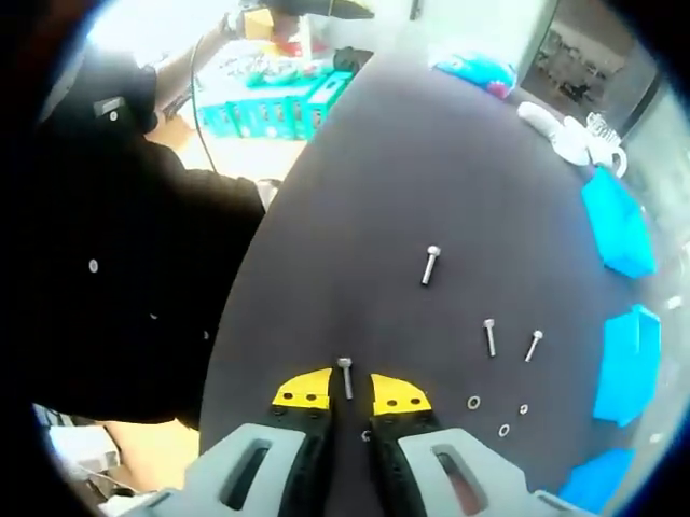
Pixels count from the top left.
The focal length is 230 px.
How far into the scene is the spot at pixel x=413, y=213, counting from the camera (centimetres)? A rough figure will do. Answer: The depth is 16 centimetres.
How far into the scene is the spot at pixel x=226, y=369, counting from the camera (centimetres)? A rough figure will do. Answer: The depth is 12 centimetres.
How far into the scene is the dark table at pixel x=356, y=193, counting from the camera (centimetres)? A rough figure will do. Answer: The depth is 16 centimetres.
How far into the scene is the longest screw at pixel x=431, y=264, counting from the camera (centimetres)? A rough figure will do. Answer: The depth is 14 centimetres.
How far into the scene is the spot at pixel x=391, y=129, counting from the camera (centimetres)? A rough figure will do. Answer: The depth is 19 centimetres.
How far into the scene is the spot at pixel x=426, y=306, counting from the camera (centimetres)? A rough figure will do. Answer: The depth is 14 centimetres.
